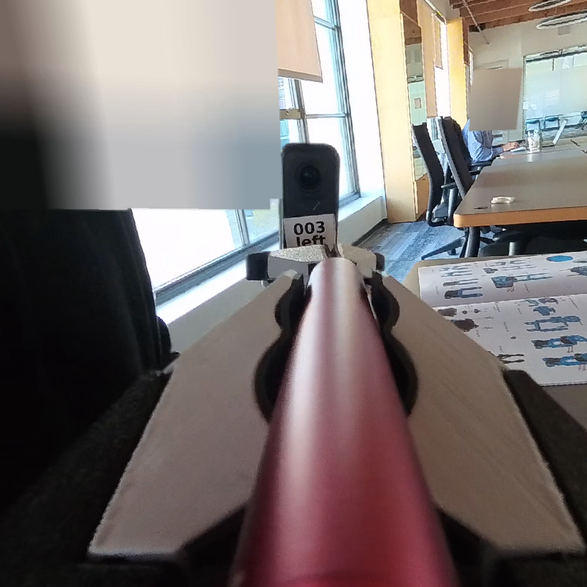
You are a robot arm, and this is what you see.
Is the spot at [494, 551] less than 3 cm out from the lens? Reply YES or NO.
NO
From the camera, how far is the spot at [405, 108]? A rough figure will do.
472 cm
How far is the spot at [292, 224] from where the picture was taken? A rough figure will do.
36 cm
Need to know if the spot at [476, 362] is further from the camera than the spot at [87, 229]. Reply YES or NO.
NO
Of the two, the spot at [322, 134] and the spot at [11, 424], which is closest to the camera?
the spot at [11, 424]
